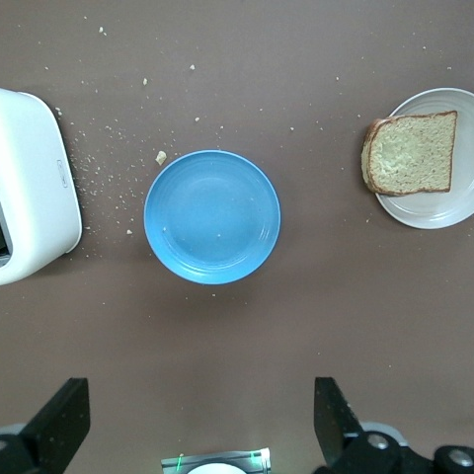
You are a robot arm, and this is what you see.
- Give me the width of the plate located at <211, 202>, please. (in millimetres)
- Approximately 198 millimetres
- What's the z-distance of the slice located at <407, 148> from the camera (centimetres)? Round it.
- Approximately 52 centimetres
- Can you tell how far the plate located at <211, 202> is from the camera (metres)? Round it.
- Approximately 0.57 metres
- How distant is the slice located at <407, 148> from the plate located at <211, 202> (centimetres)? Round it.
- Approximately 28 centimetres
